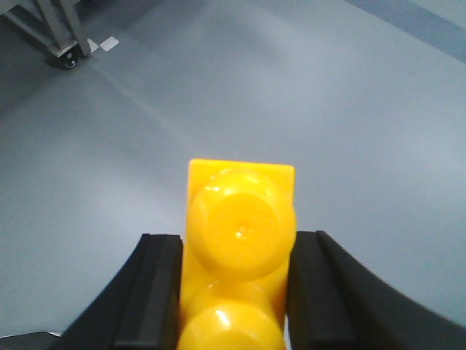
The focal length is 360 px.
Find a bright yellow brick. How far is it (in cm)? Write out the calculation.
Position in the image: (240, 225)
Edges: (182, 253), (289, 261)
Size in the image = √((289 − 182)² + (261 − 253)²) = 107 px
Physical size ≈ 3.2 cm
Depth = focal length × physical size ÷ size in the image = 360 × 3.2 ÷ 107 = 10.8 cm
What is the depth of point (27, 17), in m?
1.468
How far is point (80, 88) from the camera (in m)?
1.339
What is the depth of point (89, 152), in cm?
122.0
